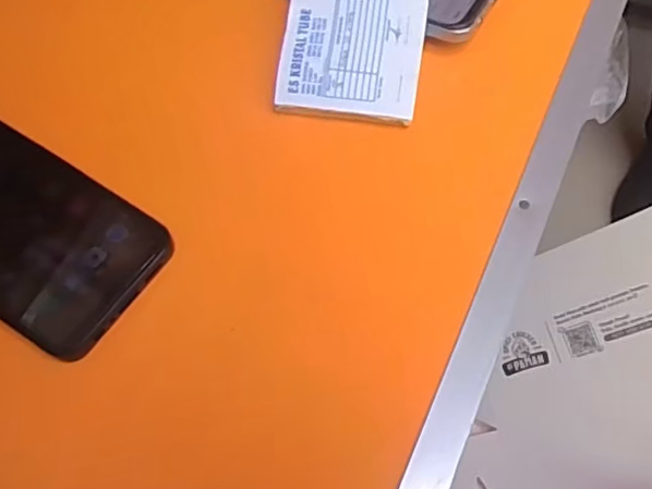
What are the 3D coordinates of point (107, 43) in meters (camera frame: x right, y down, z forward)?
(-0.129, -0.119, 0.366)

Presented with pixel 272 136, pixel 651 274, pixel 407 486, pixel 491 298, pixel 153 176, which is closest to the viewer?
pixel 407 486

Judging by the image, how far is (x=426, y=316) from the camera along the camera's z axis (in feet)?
1.204

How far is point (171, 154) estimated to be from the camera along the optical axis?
331 millimetres

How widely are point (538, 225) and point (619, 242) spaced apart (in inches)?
7.84

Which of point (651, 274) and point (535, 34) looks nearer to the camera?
point (535, 34)

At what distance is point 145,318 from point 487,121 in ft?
0.738

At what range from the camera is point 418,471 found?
24.4 centimetres

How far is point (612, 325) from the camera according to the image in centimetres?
45.5

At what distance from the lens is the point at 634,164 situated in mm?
1253

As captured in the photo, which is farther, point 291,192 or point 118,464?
point 291,192

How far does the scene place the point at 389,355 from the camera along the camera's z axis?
0.364 meters

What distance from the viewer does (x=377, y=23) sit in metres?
0.336

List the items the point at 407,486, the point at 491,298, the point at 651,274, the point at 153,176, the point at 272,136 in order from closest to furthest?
the point at 407,486 → the point at 491,298 → the point at 153,176 → the point at 272,136 → the point at 651,274

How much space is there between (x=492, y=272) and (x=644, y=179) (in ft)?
3.639

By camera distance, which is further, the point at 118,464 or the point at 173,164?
the point at 173,164

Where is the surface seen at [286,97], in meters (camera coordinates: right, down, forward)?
(-0.022, -0.079, 0.331)

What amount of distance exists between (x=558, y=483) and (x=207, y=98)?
0.374m

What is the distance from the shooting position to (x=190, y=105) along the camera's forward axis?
1.182 feet

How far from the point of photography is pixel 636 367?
444mm

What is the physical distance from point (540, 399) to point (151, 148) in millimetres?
346

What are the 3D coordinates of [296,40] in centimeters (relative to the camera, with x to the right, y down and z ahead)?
(-1.6, -11.1, 33.7)

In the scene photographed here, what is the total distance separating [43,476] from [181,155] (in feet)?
0.593
